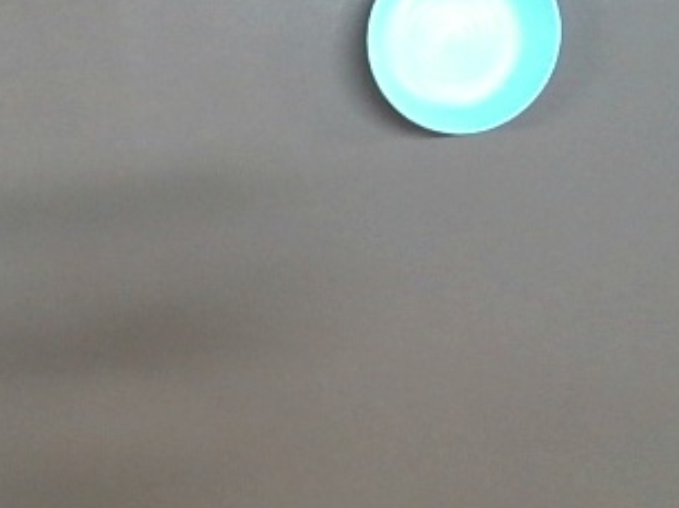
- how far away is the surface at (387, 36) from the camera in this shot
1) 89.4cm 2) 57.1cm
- 2) 57.1cm
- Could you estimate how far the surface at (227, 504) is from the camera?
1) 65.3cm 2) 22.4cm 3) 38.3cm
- 1) 65.3cm
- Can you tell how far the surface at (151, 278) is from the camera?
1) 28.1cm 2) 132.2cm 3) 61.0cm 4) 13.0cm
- 3) 61.0cm
